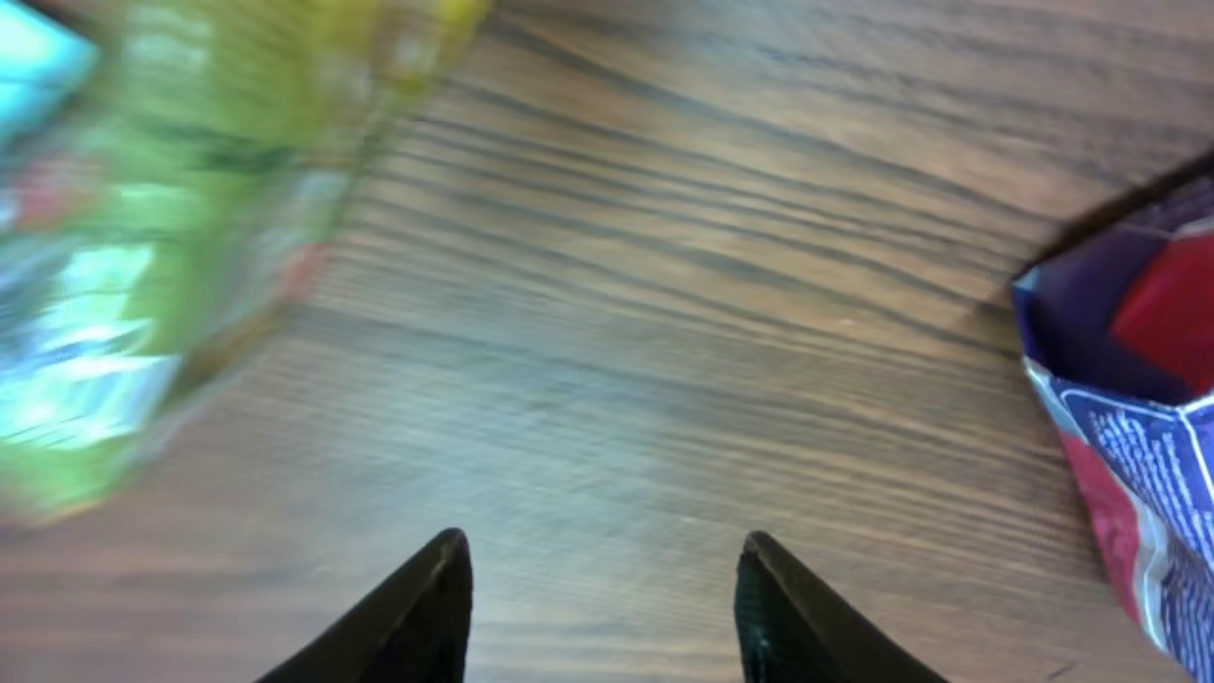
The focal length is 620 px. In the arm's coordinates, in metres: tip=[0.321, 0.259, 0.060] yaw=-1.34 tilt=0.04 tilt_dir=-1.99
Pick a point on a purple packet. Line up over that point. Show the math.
Purple packet: at (1135, 387)
Going straight down, the gripper lands at: (594, 362)
Gap right in the image ≈ 0.098 m
Gap up in the image ≈ 0.017 m (as if seen from straight overhead; perspective puts the point's pixel below the landing spot)
Image right, in the arm's axes = (cos(yaw), sin(yaw)) = (cos(-1.34), sin(-1.34)) = (0.229, -0.973)
Image up, in the arm's axes = (-sin(yaw), cos(yaw)) = (0.973, 0.229)
Move = gap right · image right + gap up · image up = 0.098 · (0.229, -0.973) + 0.017 · (0.973, 0.229) = (0.039, -0.091) m
New position = tip + move = (0.321, 0.259) + (0.039, -0.091) = (0.360, 0.168) m
Distance to move = √(0.039² + (-0.091)²) = 0.099 m
Lined up before moving (within 0.02 m)? 0.099 ≥ 0.02, so no
